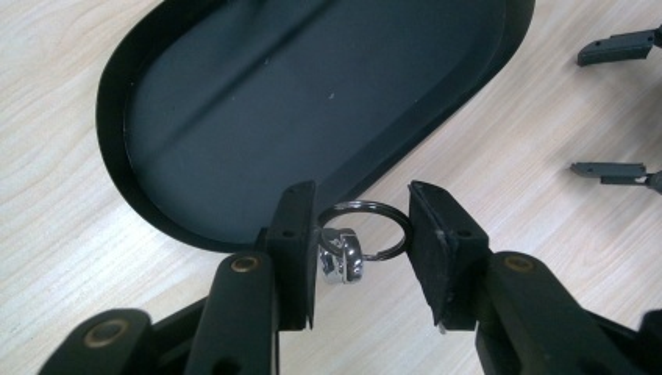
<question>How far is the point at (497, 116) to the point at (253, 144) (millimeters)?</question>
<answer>177 millimeters</answer>
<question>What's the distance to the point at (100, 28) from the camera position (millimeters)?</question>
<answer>209 millimeters</answer>
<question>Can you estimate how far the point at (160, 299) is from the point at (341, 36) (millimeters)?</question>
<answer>209 millimeters</answer>
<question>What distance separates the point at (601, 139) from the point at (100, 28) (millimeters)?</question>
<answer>364 millimeters</answer>
